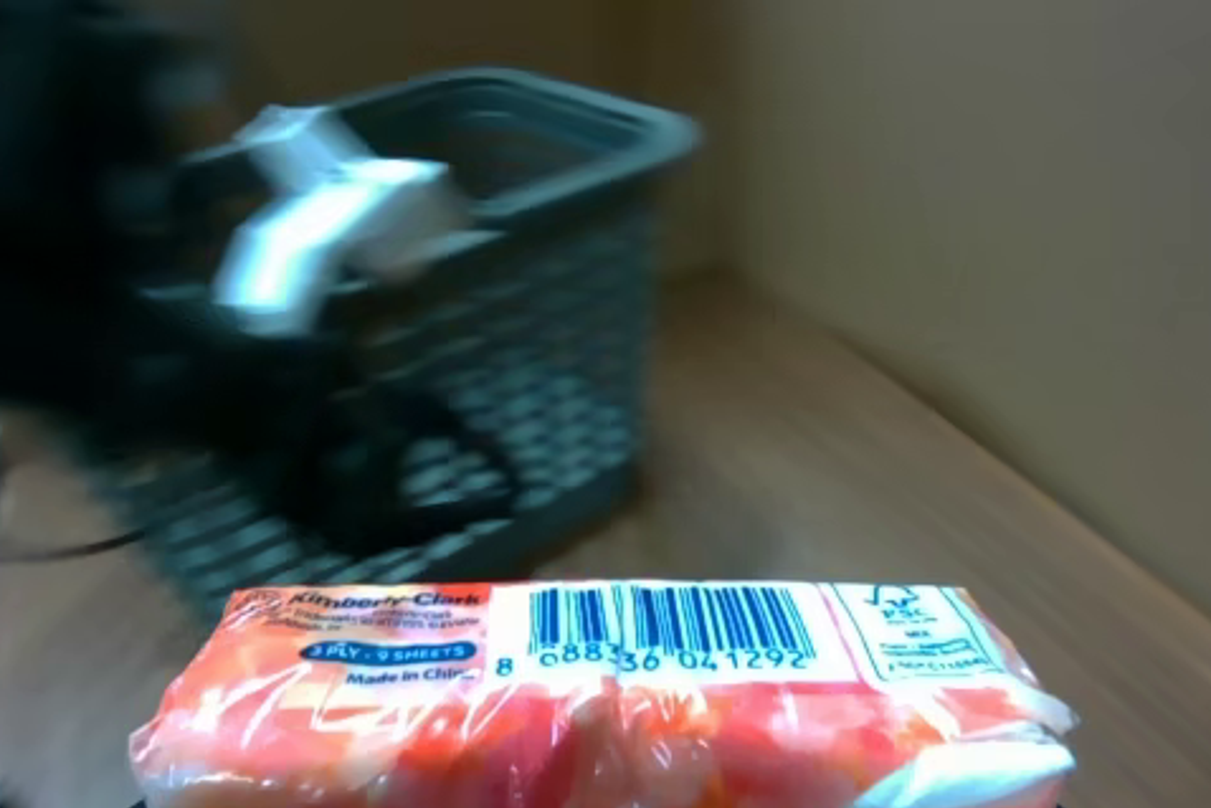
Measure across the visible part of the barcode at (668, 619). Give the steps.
Physical span ~ 2.3 cm
Edges: (533, 617), (802, 622)
Span in pixels = sqrt((802 - 533)**2 + (622 - 617)**2) = 269 px
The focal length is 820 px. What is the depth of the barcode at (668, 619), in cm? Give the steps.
Depth = focal length * physical span / span in pixels = 820 * 2.3 / 269 = 7.0 cm
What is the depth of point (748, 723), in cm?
6.2
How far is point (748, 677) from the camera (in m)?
0.065
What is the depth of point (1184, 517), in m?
0.535
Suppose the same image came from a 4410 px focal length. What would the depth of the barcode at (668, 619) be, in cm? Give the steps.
Depth = focal length * physical span / span in pixels = 4410 * 2.3 / 269 = 37.7 cm
